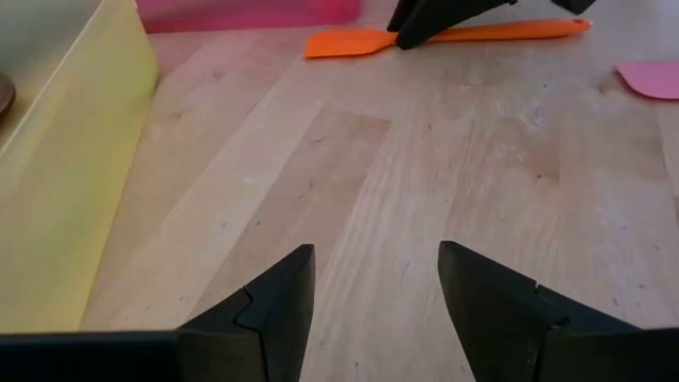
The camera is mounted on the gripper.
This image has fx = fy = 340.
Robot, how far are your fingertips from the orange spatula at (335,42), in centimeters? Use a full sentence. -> The orange spatula at (335,42) lies roughly 21.1 cm from the fingertips.
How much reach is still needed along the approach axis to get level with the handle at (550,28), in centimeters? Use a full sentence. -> The forward distance from the fingertips along the gripper's axis to the handle at (550,28) is 17.5 cm.
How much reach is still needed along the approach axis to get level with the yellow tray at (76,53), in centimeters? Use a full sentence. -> Along where the gripper points, the separation between its tips and the yellow tray at (76,53) is 9.5 cm.
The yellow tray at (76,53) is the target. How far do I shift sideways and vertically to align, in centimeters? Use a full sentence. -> Aiming the tool tip at the yellow tray at (76,53) without moving forward requires 14.9 cm to the left and 6.4 cm up.
